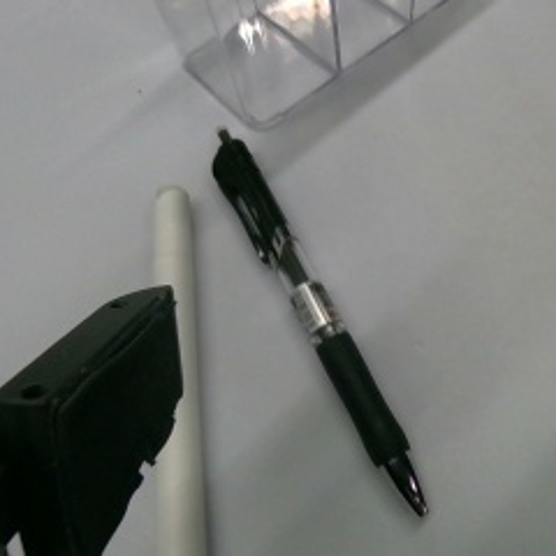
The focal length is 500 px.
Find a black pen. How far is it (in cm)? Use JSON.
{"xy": [239, 177], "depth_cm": 17.7}
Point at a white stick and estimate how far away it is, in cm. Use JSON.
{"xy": [181, 459], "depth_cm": 14.3}
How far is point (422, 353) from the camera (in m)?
0.15
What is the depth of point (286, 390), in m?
0.15
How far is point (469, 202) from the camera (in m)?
0.18
